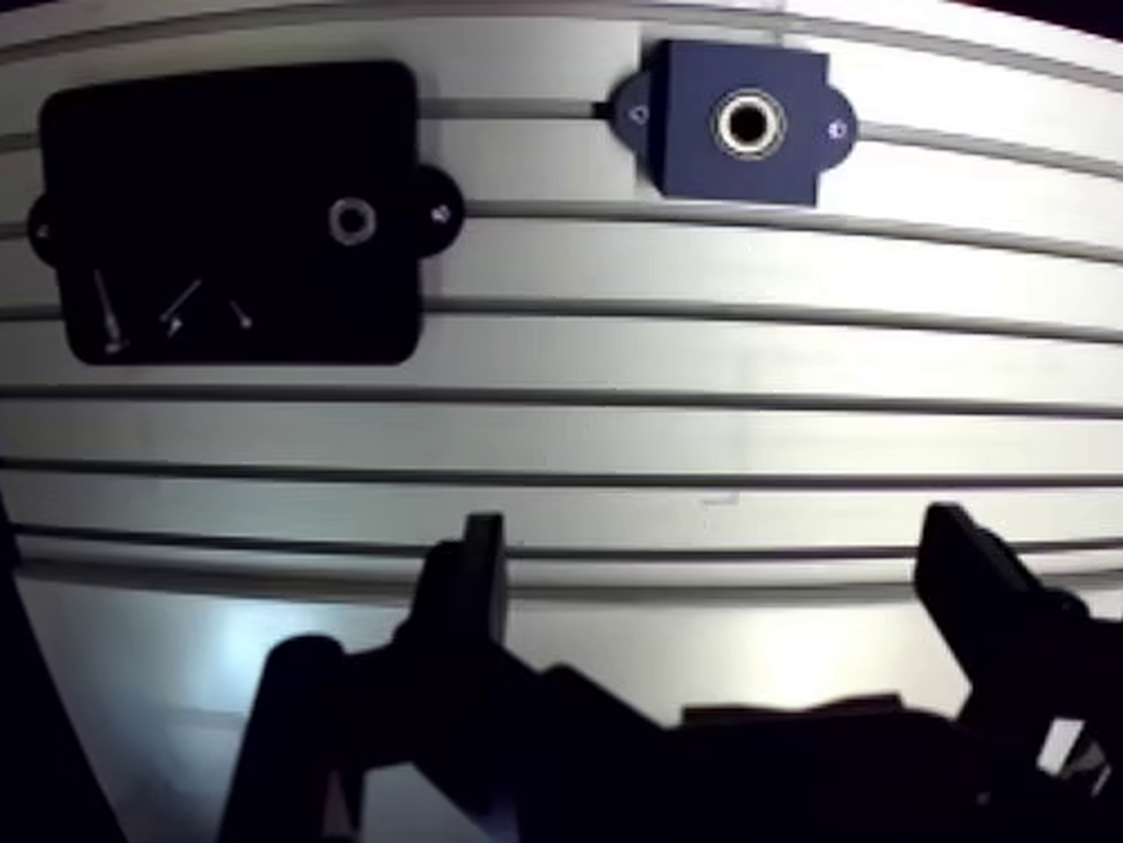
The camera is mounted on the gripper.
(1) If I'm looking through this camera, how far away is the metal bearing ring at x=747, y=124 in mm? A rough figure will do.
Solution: 371
